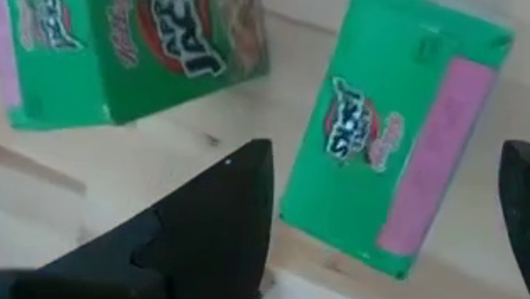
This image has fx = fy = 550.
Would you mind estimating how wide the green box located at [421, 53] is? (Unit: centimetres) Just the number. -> 4.0
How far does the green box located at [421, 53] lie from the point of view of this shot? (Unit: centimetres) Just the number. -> 13.6
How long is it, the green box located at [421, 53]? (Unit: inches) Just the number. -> 2.8
